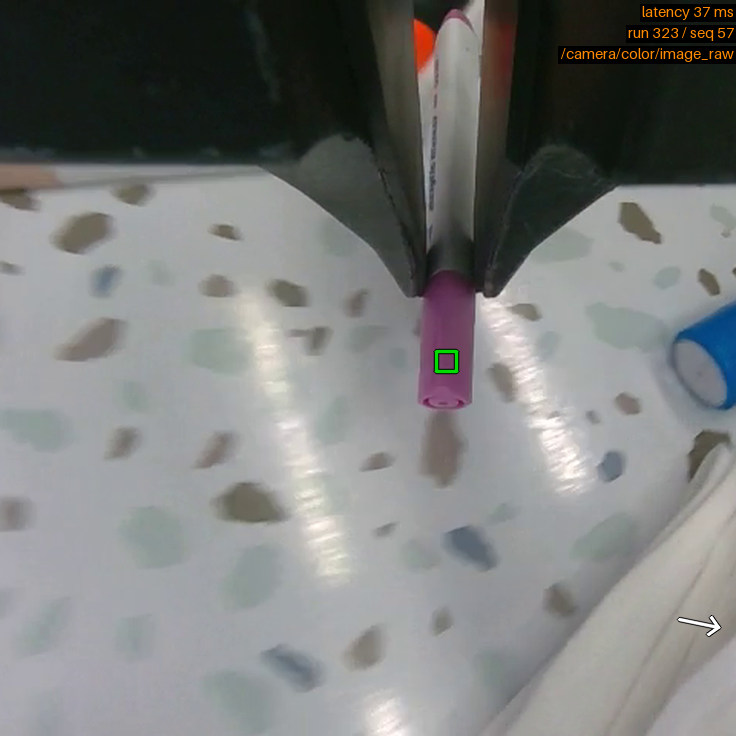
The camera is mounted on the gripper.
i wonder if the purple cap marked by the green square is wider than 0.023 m no
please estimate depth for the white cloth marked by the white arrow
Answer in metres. 0.142
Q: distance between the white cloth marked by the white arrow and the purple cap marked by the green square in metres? 0.091
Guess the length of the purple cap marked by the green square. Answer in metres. 0.032
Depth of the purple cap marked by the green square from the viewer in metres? 0.134
